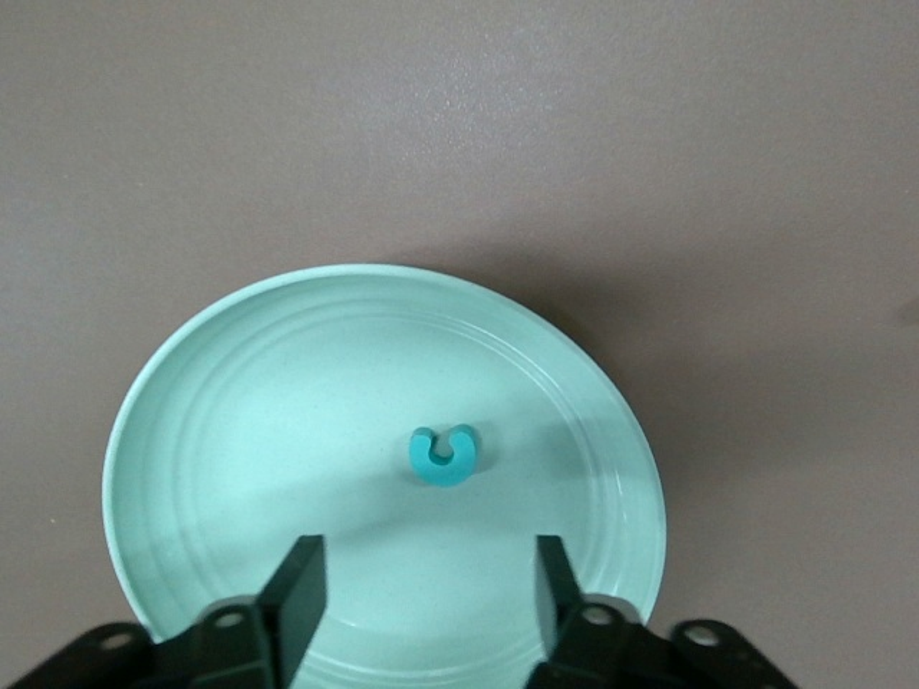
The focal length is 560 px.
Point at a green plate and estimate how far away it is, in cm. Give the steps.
Pixel: (173, 388)
Endpoints: (104, 476), (658, 476)
Size in pixels = 658 - 104 = 554 px
True size ≈ 18.9 cm
Distance from the camera = focal length · true size / size in pixels = 560 · 18.9 / 554 = 19.1 cm
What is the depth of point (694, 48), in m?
0.17
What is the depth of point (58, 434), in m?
0.22
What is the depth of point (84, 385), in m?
0.21
